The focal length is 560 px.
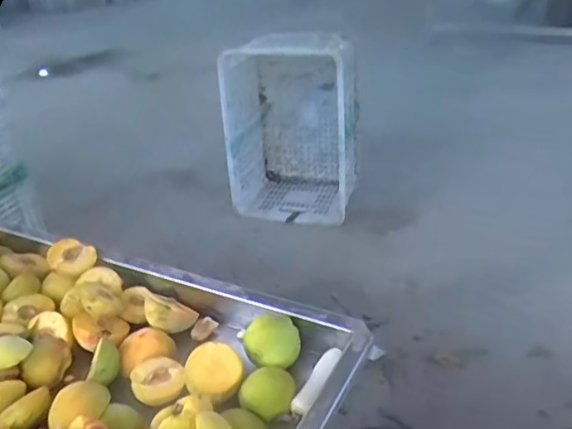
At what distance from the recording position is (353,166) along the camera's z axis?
5.523ft

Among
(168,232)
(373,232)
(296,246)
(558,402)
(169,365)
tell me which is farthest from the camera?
(168,232)

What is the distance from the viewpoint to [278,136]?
1.789 m

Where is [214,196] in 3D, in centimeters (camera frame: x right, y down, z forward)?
(-22.3, -5.5, 175.2)

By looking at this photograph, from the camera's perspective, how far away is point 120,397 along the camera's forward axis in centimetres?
65.1

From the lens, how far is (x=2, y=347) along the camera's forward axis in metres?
0.618

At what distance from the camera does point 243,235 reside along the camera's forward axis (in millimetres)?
1789

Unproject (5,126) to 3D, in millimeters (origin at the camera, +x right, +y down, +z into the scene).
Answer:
(-699, -220, 1406)

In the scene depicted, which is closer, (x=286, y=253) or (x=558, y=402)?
(x=558, y=402)

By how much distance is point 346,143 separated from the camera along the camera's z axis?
5.257ft

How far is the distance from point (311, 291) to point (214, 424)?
894 millimetres

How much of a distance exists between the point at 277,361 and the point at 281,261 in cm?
118.0

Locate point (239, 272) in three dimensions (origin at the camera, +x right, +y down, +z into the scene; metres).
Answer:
(-0.157, 0.199, 1.924)

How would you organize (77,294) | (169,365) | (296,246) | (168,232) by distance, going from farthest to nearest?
(168,232), (296,246), (77,294), (169,365)

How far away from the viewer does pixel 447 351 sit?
116.6 centimetres

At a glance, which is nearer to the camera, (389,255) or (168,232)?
(389,255)

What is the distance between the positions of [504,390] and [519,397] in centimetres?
3.0

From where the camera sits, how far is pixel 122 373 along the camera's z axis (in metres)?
0.651

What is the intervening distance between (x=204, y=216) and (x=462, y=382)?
989 millimetres

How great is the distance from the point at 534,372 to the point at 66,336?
34.87 inches

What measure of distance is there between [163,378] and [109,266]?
0.693ft

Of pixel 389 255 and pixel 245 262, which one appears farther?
pixel 245 262

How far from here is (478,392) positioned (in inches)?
42.95
